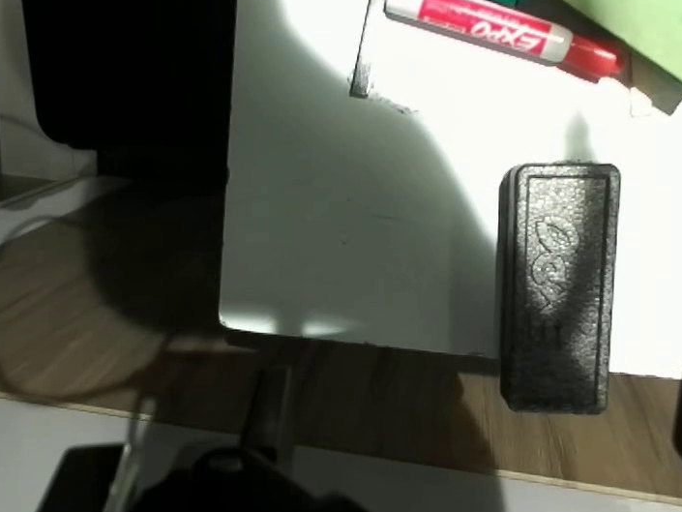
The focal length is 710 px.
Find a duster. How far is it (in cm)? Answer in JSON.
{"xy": [561, 288], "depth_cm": 36.1}
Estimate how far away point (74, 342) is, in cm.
76.9
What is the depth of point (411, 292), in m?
0.393
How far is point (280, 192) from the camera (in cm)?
39.6
